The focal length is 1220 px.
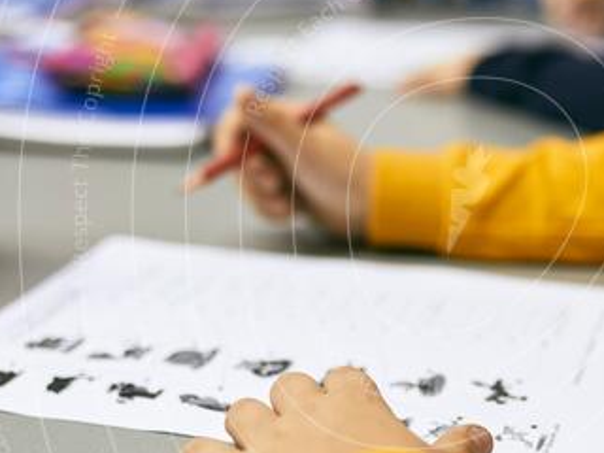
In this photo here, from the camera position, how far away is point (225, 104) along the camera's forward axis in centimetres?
82

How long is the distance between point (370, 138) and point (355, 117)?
0.04 m

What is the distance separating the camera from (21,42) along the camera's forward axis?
931 mm

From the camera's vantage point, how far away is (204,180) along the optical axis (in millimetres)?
636

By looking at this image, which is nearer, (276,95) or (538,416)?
(538,416)

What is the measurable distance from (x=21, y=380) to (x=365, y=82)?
498 mm

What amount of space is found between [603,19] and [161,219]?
1.78ft

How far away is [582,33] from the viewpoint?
3.38 feet

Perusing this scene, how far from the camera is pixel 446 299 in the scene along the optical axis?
1.77 feet

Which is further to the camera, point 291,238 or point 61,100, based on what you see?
point 61,100

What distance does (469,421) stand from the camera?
0.42 metres

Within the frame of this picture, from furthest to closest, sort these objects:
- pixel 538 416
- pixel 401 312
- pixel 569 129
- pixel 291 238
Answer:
pixel 569 129 > pixel 291 238 > pixel 401 312 > pixel 538 416

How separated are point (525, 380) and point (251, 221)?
0.75ft

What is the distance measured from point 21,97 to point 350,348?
41 centimetres

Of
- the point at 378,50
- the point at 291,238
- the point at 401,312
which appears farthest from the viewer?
the point at 378,50

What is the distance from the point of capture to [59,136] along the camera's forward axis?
75cm

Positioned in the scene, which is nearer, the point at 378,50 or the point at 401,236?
the point at 401,236

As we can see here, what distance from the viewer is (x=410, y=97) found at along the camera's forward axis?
2.82 feet

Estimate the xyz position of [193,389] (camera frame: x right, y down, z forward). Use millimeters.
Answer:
(-38, 59, 446)

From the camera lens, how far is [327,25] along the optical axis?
106cm

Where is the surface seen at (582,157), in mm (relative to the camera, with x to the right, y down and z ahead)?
(147, -36, 627)

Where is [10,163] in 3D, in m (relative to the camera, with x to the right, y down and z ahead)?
(-0.16, -0.04, 0.73)

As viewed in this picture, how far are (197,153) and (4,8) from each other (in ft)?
1.23
